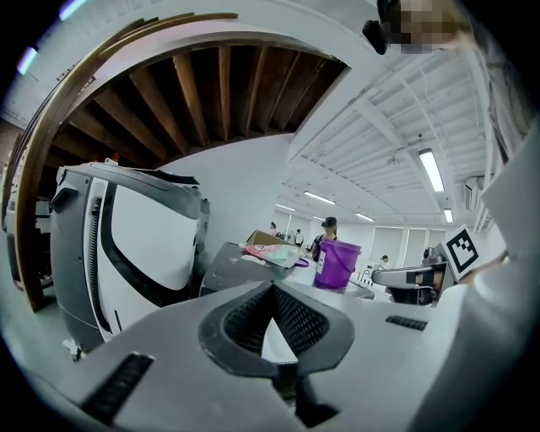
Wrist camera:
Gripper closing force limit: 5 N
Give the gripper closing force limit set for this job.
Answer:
5 N
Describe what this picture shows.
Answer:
A fisheye view from a gripper shows a bright white room with a wooden staircase overhead, a large white and black machine, a table holding a bucket, and people in the background.
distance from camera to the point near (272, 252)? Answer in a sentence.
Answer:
It's roughly 55.7 cm from the lens.
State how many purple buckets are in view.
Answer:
There is one purple bucket.
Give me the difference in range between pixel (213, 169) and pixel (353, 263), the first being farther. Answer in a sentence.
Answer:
Pixel (213, 169) is farther by 99.2 cm.
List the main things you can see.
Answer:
Staircase, white and black machine, bucket, table, ceiling lights, people
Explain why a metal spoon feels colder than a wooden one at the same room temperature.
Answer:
Metal conducts heat away from your hand faster than wood does.
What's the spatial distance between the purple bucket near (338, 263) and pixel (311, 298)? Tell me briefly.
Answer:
approx 40.4 cm
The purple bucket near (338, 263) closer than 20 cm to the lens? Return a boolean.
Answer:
False
